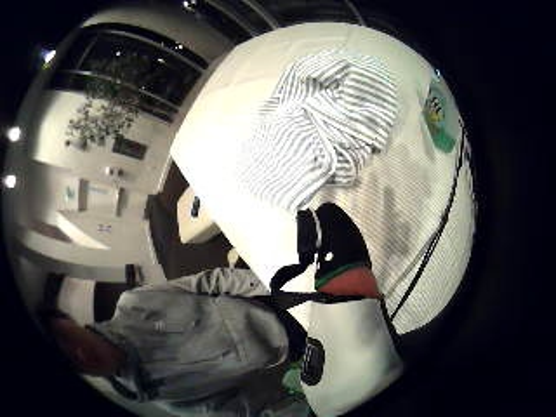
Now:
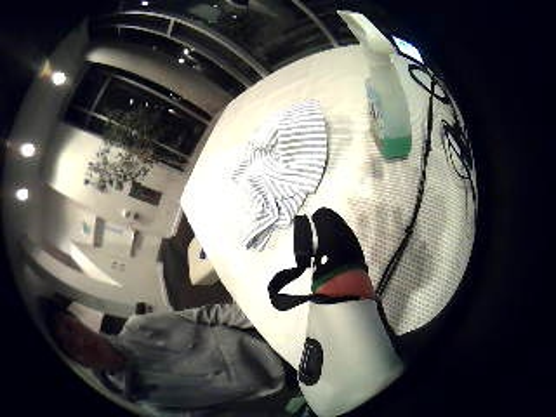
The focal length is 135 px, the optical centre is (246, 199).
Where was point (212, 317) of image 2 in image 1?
[213, 285]
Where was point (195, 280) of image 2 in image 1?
[186, 239]
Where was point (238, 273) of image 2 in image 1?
[266, 242]
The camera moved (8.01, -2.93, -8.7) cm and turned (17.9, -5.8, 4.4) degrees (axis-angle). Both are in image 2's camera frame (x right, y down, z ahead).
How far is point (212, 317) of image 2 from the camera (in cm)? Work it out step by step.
Match in image 1: (213, 285)
Lens distortion: too large to triangulate
Depth ≈ 38.4 cm
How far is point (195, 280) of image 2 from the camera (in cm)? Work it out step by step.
Match in image 1: (186, 239)
Lens distortion: too large to triangulate
Depth ≈ 99.6 cm
